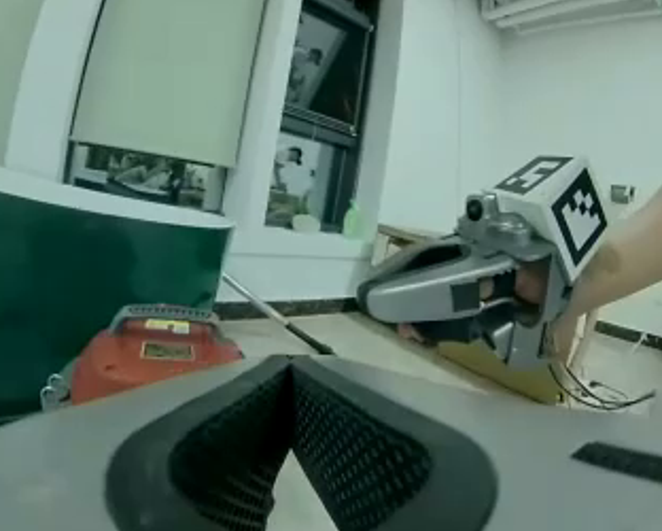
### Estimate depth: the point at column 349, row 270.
1.87 m

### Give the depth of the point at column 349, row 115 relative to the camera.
1.93 m

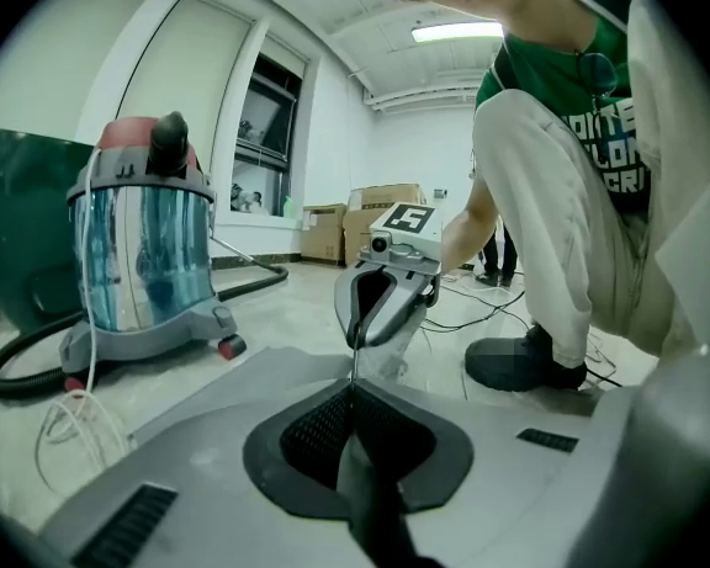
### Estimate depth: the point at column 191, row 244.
0.27 m

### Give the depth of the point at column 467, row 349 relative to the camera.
0.33 m

